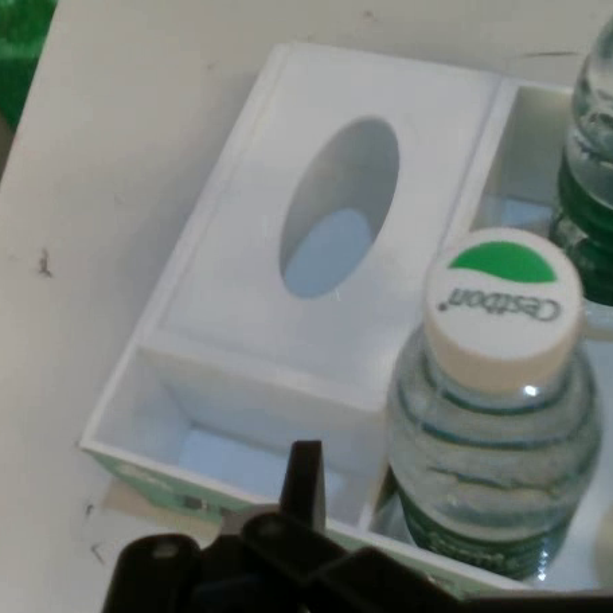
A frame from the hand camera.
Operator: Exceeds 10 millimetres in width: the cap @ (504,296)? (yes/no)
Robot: Yes
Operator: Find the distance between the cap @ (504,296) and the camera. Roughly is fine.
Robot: 0.16 metres
